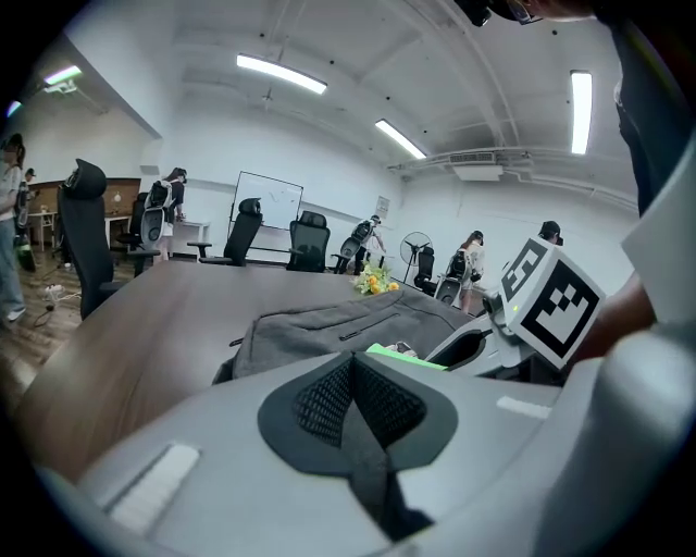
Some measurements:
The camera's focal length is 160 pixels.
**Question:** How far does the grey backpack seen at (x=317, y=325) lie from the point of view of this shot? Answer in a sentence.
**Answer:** The grey backpack seen at (x=317, y=325) is at a depth of 0.9 feet.

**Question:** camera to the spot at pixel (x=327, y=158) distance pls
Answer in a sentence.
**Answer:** The spot at pixel (x=327, y=158) appears at a camera distance of 10.1 feet.

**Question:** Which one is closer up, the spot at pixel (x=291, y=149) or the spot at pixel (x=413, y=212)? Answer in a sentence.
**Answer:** Between the spot at pixel (x=291, y=149) and the spot at pixel (x=413, y=212), the one closer to the camera is the spot at pixel (x=291, y=149).

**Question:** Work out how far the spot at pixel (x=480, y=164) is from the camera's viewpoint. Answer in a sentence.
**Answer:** The spot at pixel (x=480, y=164) is at a depth of 7.2 feet.

